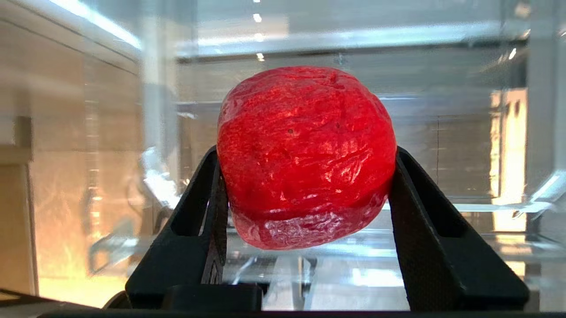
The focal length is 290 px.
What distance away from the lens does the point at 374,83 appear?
1.299 feet

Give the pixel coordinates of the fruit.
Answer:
(305, 150)
